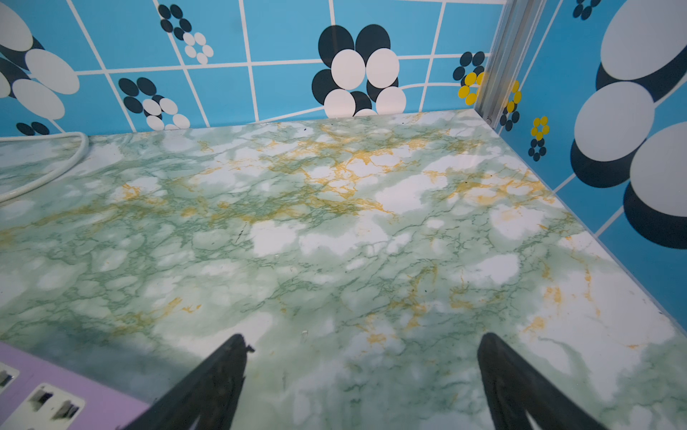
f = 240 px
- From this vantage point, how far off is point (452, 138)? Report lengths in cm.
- Point (452, 138) sits about 33.5 cm away.
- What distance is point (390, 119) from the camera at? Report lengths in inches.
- Roughly 14.8 in.
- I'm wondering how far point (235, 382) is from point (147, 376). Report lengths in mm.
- That's roughly 115 mm.
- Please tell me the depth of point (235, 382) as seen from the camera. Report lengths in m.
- 0.084 m.
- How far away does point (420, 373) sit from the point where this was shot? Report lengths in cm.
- I'd estimate 15.2 cm.
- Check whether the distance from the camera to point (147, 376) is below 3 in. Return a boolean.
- False
